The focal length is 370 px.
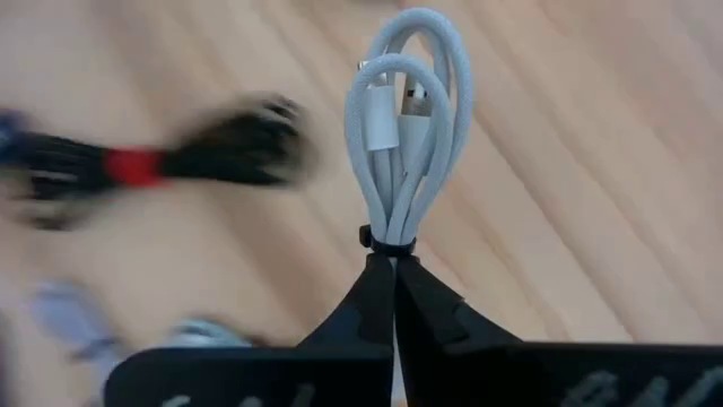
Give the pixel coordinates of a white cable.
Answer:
[403, 124]

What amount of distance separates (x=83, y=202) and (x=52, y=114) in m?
0.062

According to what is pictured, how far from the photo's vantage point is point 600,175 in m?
0.179

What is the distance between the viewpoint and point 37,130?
0.241 meters

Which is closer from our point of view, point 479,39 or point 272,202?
point 479,39

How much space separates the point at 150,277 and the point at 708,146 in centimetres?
31.0

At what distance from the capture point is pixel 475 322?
6.6 cm

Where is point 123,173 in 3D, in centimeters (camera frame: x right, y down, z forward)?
(-13.6, -1.9, 21.1)

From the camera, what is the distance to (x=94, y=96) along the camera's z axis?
0.759ft

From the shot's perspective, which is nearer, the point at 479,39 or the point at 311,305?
the point at 479,39

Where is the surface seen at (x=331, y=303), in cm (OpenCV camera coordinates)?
(-1.5, 5.5, 20.8)

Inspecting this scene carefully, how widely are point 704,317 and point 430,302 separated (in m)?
0.185

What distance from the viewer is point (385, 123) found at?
0.331 ft

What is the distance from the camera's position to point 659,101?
0.567 feet

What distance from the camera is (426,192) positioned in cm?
10.1

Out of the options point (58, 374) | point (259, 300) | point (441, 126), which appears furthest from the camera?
point (58, 374)

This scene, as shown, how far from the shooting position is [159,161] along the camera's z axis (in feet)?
0.669

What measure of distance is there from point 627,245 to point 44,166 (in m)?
0.340
